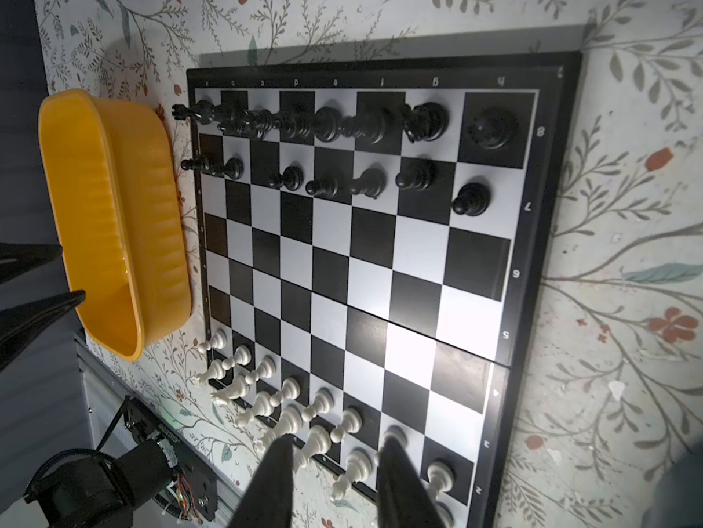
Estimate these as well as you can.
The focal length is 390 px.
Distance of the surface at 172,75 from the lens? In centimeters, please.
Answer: about 34.2cm
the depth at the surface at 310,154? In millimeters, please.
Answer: about 251mm
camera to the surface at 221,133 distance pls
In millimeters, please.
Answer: about 299mm
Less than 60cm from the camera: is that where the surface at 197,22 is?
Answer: yes
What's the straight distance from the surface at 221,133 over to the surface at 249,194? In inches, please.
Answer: about 2.0in
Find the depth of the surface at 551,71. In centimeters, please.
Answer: about 16.4cm
